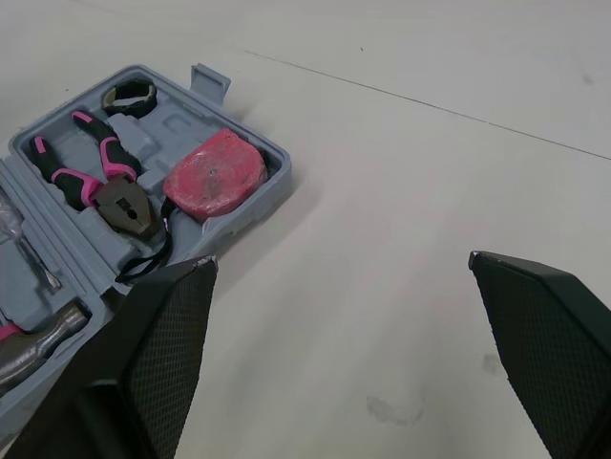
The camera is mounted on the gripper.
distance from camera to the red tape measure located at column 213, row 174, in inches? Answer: 8.6
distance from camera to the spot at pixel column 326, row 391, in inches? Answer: 6.3
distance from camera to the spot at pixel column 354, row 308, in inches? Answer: 7.0
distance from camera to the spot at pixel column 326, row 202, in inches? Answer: 8.5
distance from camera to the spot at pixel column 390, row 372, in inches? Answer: 6.3
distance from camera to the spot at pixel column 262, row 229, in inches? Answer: 8.4
